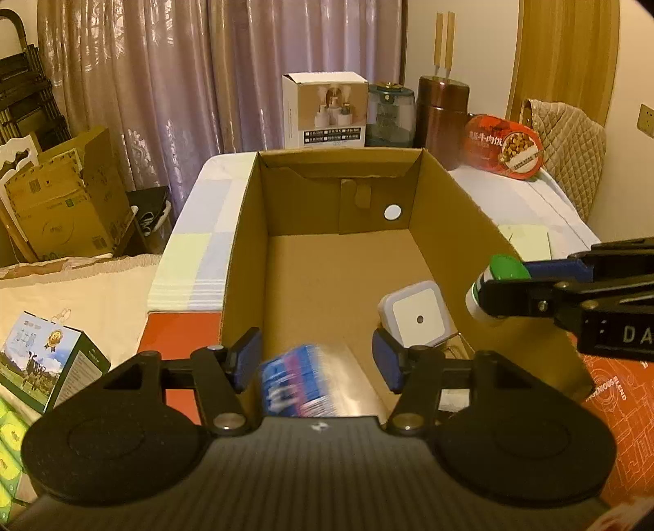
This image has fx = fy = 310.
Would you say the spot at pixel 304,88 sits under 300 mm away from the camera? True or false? false
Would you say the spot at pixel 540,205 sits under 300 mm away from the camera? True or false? false
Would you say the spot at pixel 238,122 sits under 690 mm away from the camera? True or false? false
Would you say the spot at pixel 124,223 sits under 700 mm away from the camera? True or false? false
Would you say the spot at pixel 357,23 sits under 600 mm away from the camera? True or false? false
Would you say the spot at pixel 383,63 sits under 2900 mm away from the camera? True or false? true
